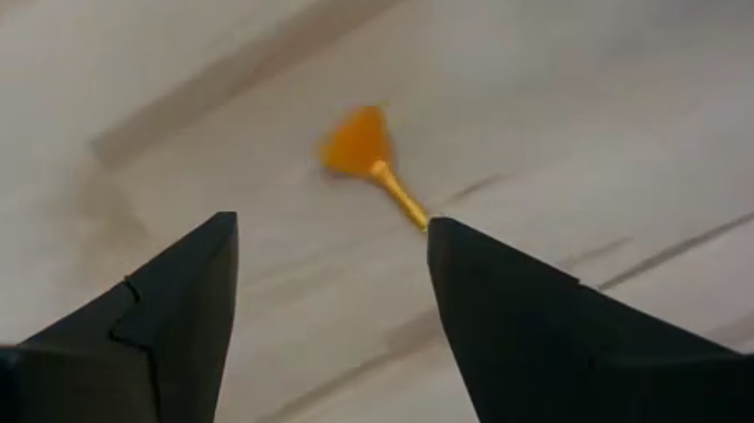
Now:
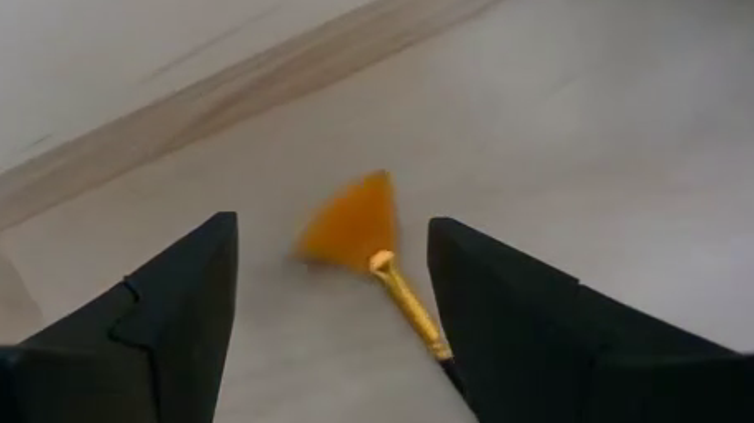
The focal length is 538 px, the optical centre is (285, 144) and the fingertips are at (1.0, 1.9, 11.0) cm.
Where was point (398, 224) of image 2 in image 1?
[389, 140]
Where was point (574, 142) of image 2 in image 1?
[515, 69]
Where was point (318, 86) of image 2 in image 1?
[325, 45]
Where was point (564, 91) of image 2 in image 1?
[501, 33]
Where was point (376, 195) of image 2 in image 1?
[371, 121]
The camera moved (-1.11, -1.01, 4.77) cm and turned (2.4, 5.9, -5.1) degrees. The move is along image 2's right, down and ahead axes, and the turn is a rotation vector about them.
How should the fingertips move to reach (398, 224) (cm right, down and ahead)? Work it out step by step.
Same point in image 1: (389, 140)
Lens distortion: small
Corrected for the turn = (389, 140) rotated by (-2.4, -5.9, 5.1) degrees = (332, 169)
Shift in x = 332 - 398 = -66 px
Pixels from centre = 332 - 285 = 47 px
Depth = (focal length · move right - pixels from centre · move ahead) / shift = (538 · (-1.11) - 47 · 4.77) / (-66) = (-597.18 - 224.19) / (-66) = -821.37 / (-66) = 12.4 cm
Right of the camera = (x - centre x) · depth / focal length = (398 - 285) · 12.4 / 538 = 2.6 cm
Down from the camera = (y - centre y) · depth / focal length = (224 - 144) · 12.4 / 538 = 1.8 cm
Offset = (right, down, depth) - fingertips = (2.6, 1.8, 12.4) - (1.0, 1.9, 11.0) = (1.6, -0.1, 1.4) cm
If I closed now, would that point be between the fingertips? maybe
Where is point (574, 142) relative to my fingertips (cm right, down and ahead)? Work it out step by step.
Same point in image 1: (515, 69)
Lens distortion: small
Corrected for the turn = (515, 69) rotated by (-2.4, -5.9, 5.1) degrees = (456, 112)
Shift in x = 456 - 574 = -118 px
Pixels from centre = 456 - 285 = 171 px
Depth = (focal length · move right - pixels from centre · move ahead) / shift = (538 · (-1.11) - 171 · 4.77) / (-118) = (-597.18 - 815.67) / (-118) = -1412.85 / (-118) = 12.0 cm
Right of the camera = (x - centre x) · depth / focal length = (574 - 285) · 12.0 / 538 = 6.4 cm
Down from the camera = (y - centre y) · depth / focal length = (142 - 144) · 12.0 / 538 = 0.0 cm
Offset = (right, down, depth) - fingertips = (6.4, 0.0, 12.0) - (1.0, 1.9, 11.0) = (5.4, -1.9, 1.0) cm
If I closed now, would that point be between the fingertips? no
